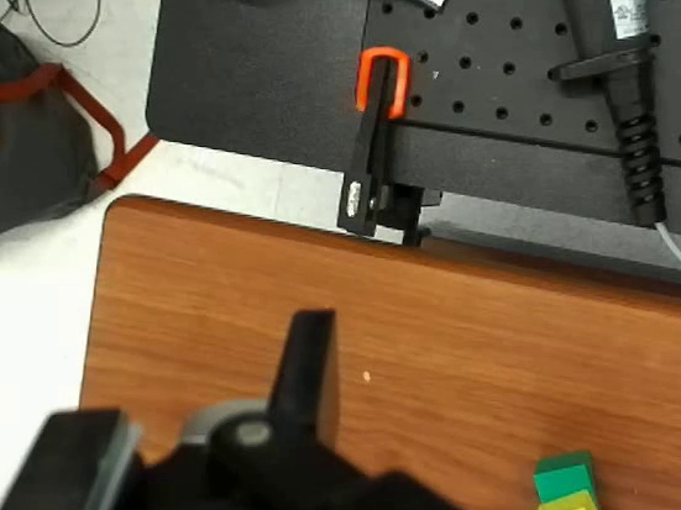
How far apart, point to point, are pixel x=12, y=414 and pixel x=472, y=368? Give it in cm. A rough figure will do. Don't use digits.
One hundred nineteen centimetres.
Which is farther away in this picture, pixel x=417, y=283 or pixel x=56, y=377?
Pixel x=56, y=377.
Depth ordering question: pixel x=472, y=368 in front of pixel x=12, y=414 relative to the camera? Answer yes or no.
Yes.
How much distance separates the camera from pixel x=543, y=421? Give it in cm. A rough figure will do. Don't use digits.
Fifty-one centimetres.
